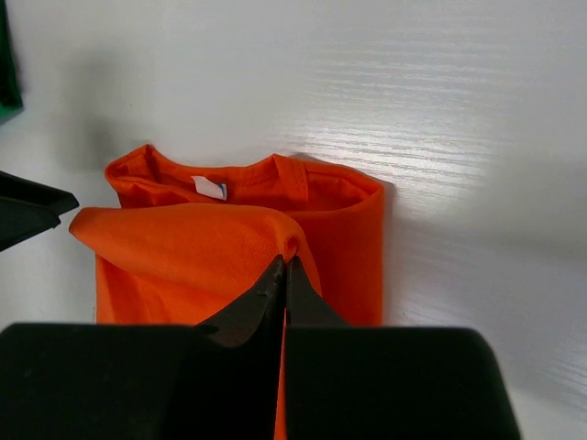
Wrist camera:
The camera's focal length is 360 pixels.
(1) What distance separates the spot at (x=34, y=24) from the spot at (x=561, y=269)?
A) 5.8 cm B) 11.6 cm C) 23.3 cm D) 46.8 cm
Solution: D
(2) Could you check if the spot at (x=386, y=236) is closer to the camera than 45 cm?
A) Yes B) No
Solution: A
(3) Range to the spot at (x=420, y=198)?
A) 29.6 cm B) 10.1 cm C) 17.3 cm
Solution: C
